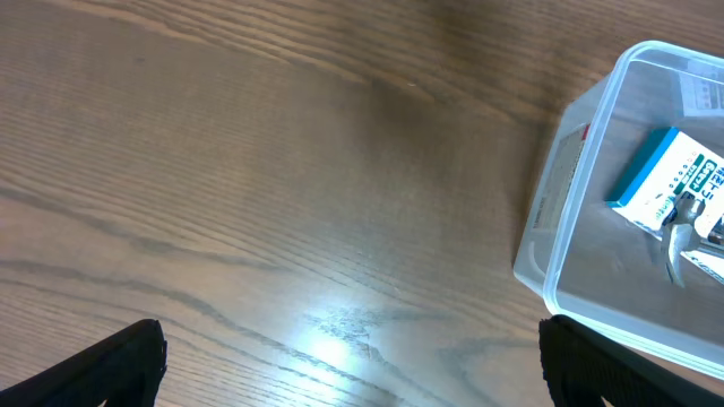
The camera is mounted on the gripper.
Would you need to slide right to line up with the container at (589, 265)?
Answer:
yes
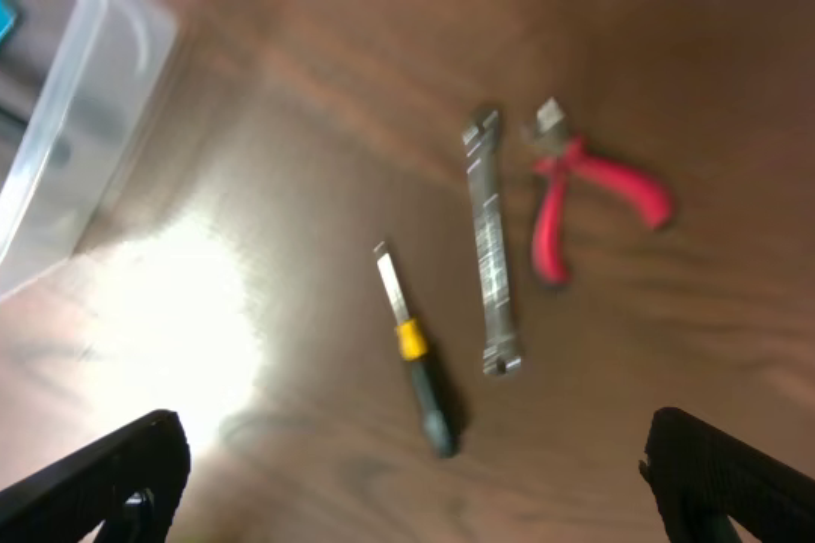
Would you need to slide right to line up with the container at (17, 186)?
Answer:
no
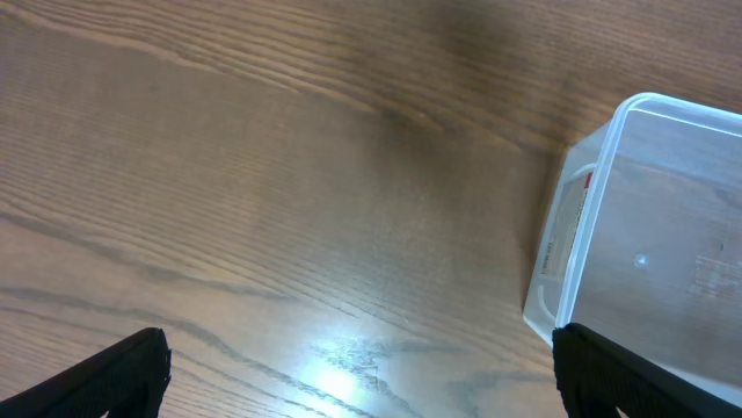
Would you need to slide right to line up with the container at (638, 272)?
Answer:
yes
